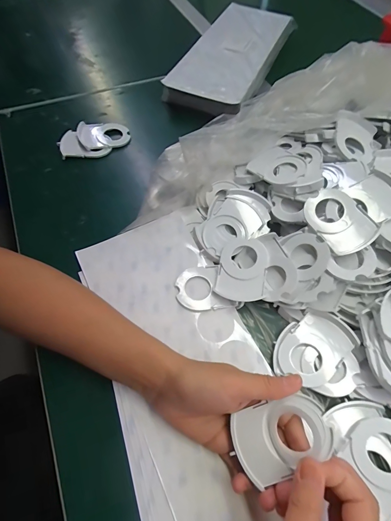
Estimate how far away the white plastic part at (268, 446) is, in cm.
23.2
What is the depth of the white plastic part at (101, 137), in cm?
48.4
